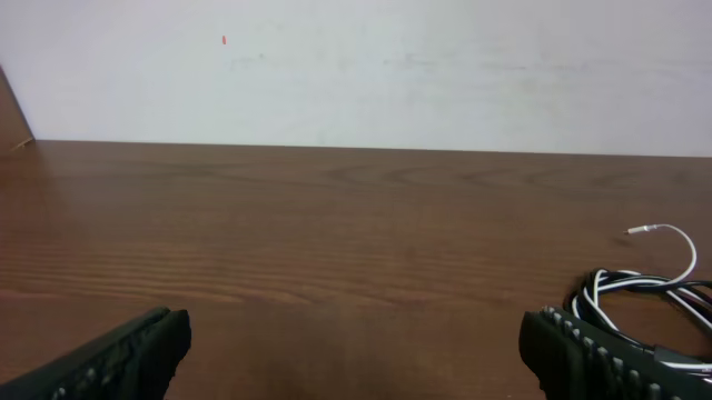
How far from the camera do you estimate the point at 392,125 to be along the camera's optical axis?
1.956 feet

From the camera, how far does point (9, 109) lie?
568 millimetres

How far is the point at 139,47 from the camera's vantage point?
0.535m

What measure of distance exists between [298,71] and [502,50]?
308mm

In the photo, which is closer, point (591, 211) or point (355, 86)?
point (591, 211)

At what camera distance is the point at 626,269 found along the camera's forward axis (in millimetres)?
370

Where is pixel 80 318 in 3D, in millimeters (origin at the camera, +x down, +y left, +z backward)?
(97, 230, -296)

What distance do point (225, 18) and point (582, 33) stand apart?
521 millimetres

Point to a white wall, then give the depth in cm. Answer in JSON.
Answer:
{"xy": [356, 67], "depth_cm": 55.0}

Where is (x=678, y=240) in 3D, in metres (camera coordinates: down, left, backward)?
(0.046, -0.370, -0.415)

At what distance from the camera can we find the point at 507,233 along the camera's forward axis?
41.7 cm

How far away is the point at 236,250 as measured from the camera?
0.377m

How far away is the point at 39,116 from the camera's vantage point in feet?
1.925

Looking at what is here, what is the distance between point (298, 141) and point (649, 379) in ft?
1.919

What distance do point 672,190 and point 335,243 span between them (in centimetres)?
50.1

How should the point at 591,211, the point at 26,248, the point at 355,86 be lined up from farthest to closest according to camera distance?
1. the point at 355,86
2. the point at 591,211
3. the point at 26,248

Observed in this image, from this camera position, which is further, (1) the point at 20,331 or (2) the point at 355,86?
(2) the point at 355,86

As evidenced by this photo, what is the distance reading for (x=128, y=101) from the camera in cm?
57.6
